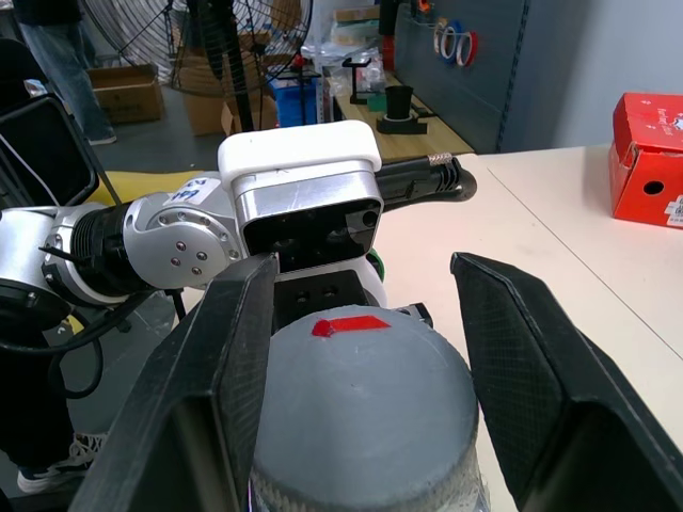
> Is the distance from the camera to the spot at column 350, row 266 greater than the distance to the grey ribbed lid at column 363, row 396? Write 1 for yes and 0 for no.
1
> From the camera's point of view, which is nearer: the spot at column 591, row 236 or the spot at column 398, row 378?
spot at column 398, row 378
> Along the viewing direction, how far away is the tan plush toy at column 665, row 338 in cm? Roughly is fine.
can't see any tan plush toy
